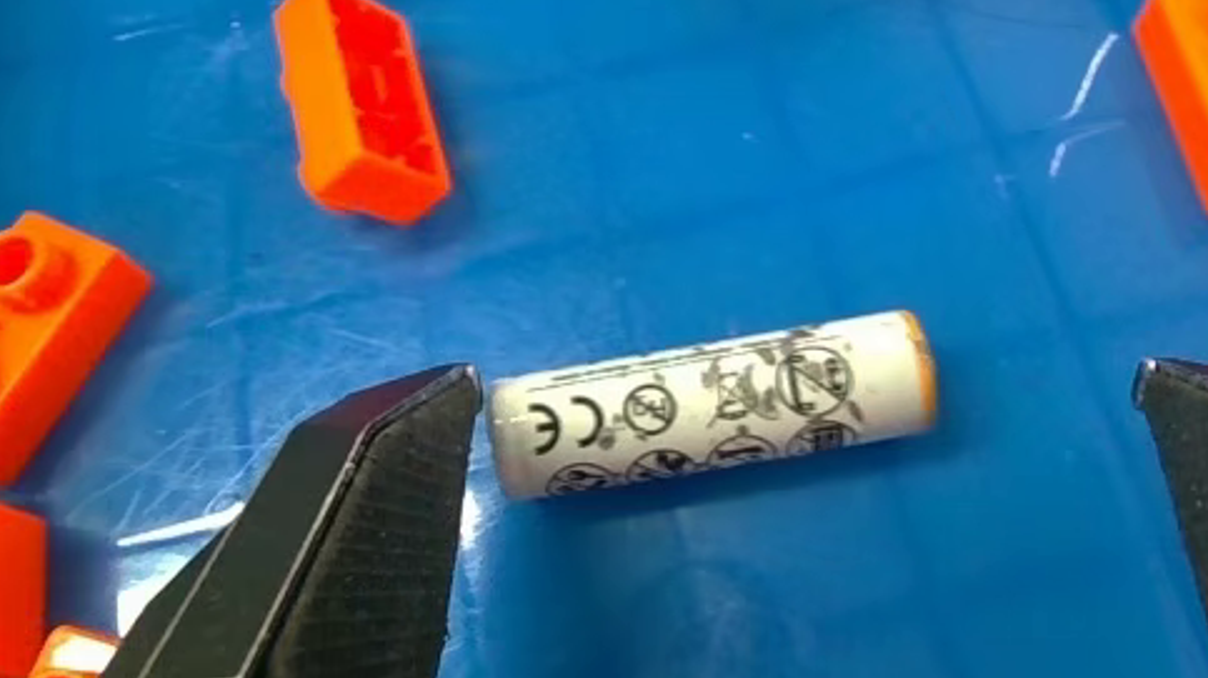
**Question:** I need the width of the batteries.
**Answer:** ~14 mm

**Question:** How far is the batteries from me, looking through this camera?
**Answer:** ~107 mm

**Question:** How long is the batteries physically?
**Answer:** ~49 mm

